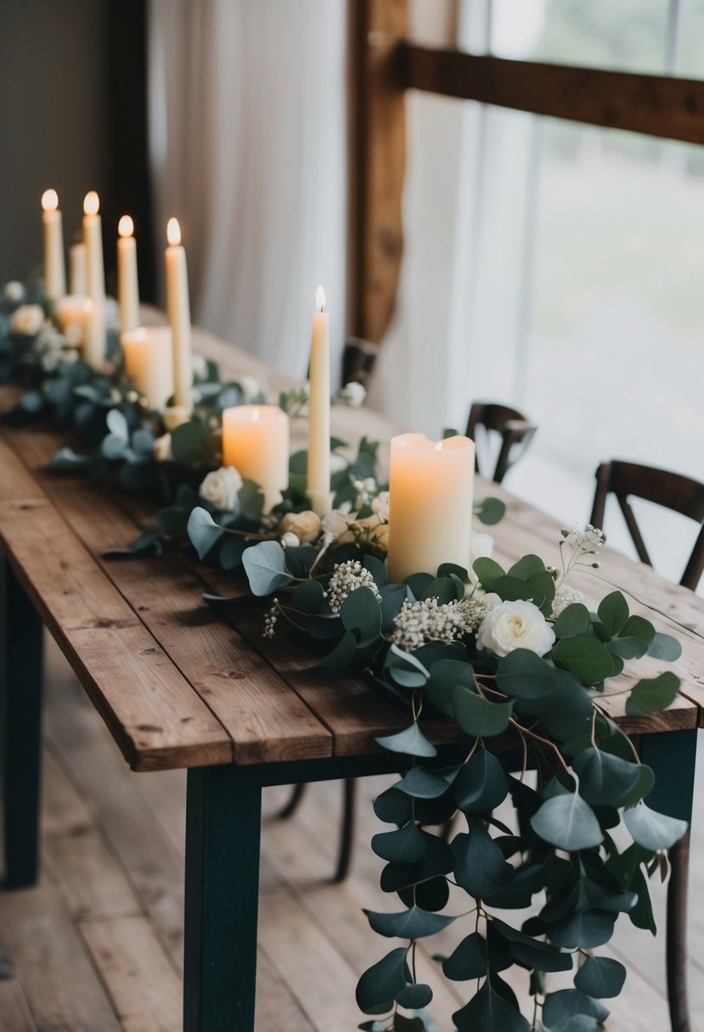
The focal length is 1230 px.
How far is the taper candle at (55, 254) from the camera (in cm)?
256.2
